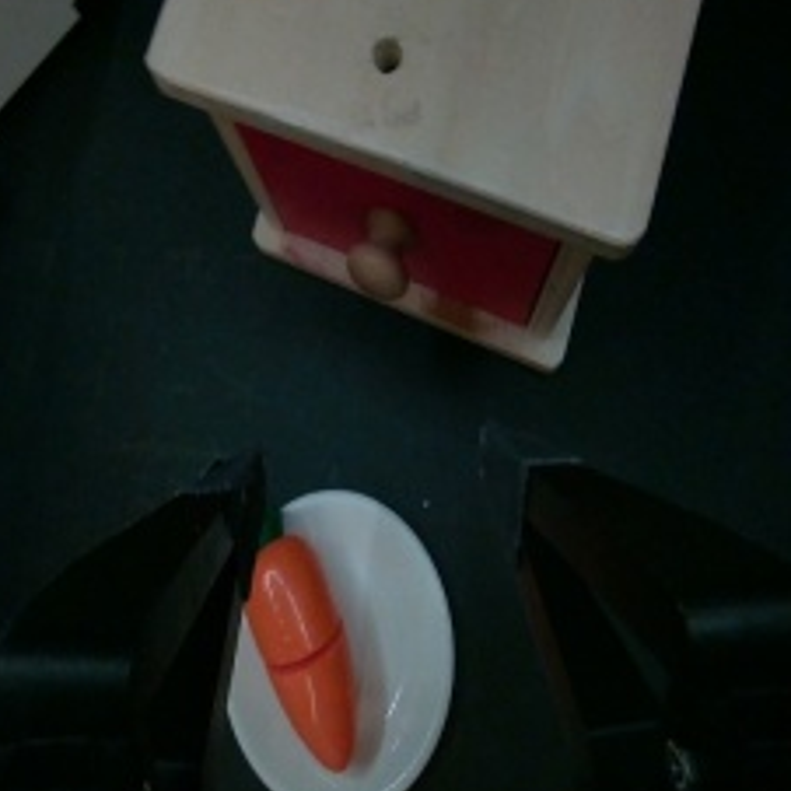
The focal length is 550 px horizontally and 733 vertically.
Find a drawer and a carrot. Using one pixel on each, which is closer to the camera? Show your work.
Drawer: at (439, 71), depth ≈ 15.6 cm
Carrot: at (337, 652), depth ≈ 22.2 cm
Compare the depths: 15.6 < 22.2
Closer: drawer
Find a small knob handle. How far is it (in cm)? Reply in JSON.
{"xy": [376, 267], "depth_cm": 20.1}
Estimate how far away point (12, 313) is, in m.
0.311
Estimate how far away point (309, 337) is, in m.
0.271
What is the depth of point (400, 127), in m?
0.156
